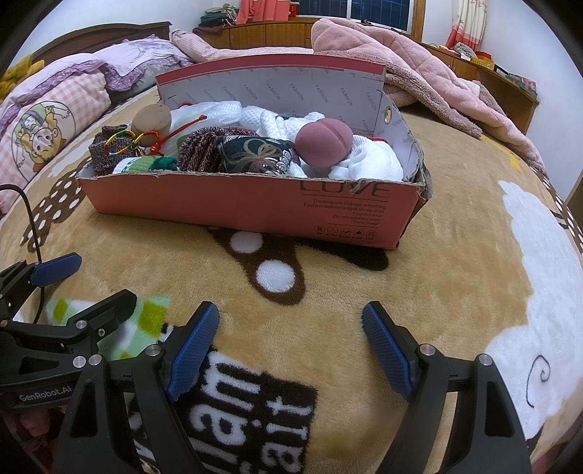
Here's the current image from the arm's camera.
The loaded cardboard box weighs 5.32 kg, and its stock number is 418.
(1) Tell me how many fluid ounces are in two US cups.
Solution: 16 fluid ounces
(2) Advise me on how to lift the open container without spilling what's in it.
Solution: Support it from beneath on both sides and keep it level.
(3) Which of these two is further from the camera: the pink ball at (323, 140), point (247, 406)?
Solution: The pink ball at (323, 140).
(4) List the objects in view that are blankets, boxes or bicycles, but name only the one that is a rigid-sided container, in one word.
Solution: Box
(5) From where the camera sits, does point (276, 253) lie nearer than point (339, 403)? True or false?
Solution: False.
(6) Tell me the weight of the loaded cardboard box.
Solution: 5.32 kg
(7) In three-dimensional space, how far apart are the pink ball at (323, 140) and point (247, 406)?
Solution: Roughly 16.5 centimeters.
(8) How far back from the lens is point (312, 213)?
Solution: Roughly 12.0 centimeters.
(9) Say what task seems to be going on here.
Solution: Picking or sorting small items
